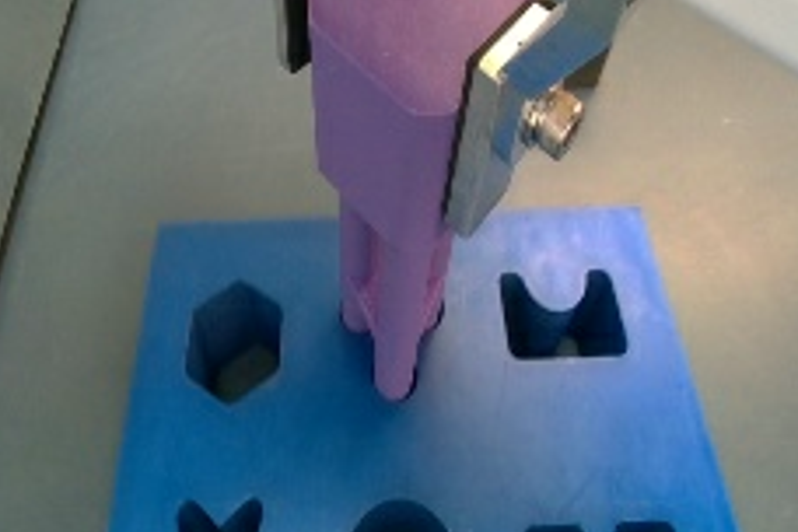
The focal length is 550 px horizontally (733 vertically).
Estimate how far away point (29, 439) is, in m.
0.267
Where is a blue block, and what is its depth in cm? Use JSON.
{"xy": [596, 467], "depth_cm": 20.6}
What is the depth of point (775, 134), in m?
0.338
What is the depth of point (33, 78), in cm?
35.8
